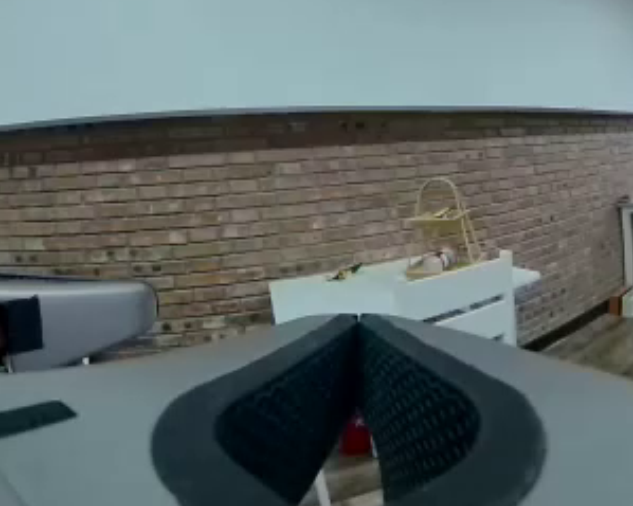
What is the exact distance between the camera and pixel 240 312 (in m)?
1.336

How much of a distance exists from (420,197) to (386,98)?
1.597ft

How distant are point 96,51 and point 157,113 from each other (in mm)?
373

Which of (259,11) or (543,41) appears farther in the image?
(543,41)

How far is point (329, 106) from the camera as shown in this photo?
116.1 centimetres

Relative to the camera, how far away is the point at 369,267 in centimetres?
137.4

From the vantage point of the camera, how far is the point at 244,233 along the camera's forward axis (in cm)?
129.5

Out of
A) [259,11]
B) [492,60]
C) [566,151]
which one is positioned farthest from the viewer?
[566,151]

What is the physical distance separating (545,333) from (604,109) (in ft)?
4.927

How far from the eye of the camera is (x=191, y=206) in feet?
4.085

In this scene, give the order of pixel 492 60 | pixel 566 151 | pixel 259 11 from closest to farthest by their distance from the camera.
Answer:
pixel 259 11, pixel 492 60, pixel 566 151

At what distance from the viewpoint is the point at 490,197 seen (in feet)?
4.865

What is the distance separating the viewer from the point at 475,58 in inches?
48.37

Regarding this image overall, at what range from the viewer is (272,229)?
4.303 ft

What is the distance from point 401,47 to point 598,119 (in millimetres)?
1663

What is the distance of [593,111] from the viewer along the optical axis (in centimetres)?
144.4

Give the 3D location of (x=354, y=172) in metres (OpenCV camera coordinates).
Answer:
(0.162, -0.342, 1.340)

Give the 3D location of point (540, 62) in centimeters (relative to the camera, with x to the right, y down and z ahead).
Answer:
(125.6, -100.5, 130.2)

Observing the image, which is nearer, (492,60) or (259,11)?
(259,11)

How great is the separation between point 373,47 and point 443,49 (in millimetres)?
363

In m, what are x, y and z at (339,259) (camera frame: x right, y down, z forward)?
(0.097, 0.029, 1.378)

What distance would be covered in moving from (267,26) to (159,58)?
17.38 inches

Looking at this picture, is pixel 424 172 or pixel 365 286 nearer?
pixel 365 286
